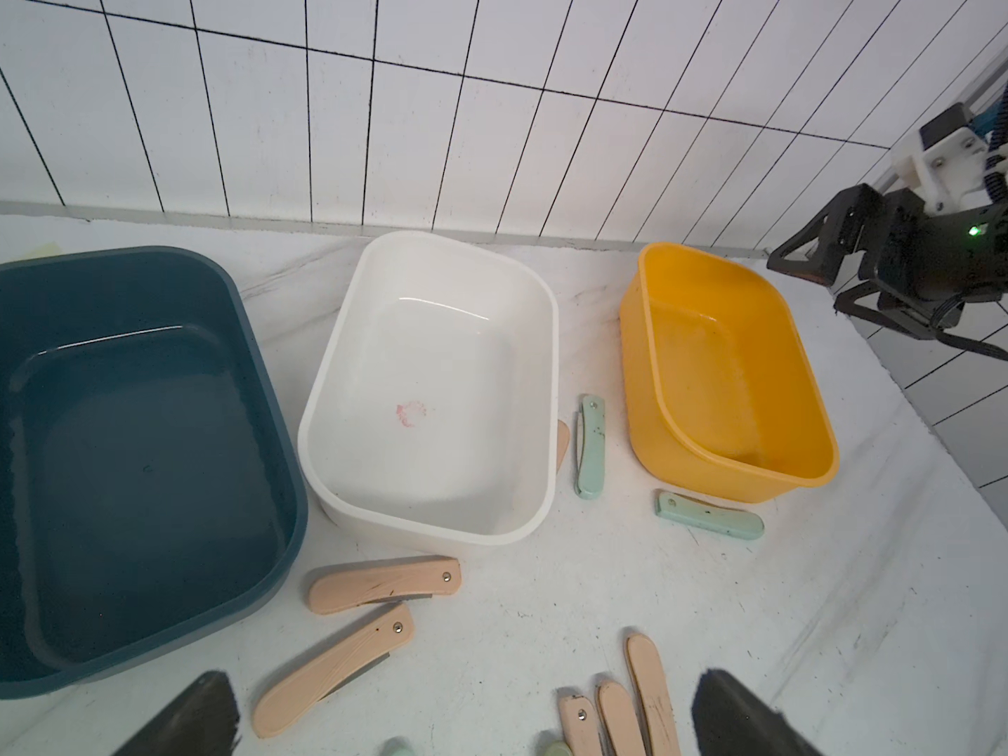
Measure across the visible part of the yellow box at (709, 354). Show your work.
Physical size ≈ 24.9 cm
Edge pixels: (679, 245), (750, 502)
Size in the image = sqrt((750 - 679)^2 + (502 - 245)^2) = 267 px
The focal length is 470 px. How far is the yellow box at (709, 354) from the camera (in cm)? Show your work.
Distance from the camera = focal length * physical size / size in the image = 470 * 24.9 / 267 = 43.8 cm
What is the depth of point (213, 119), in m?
0.398
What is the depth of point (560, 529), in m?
0.359
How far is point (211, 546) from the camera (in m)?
0.293
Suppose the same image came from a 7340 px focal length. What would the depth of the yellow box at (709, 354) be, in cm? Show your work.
Distance from the camera = focal length * physical size / size in the image = 7340 * 24.9 / 267 = 684.5 cm
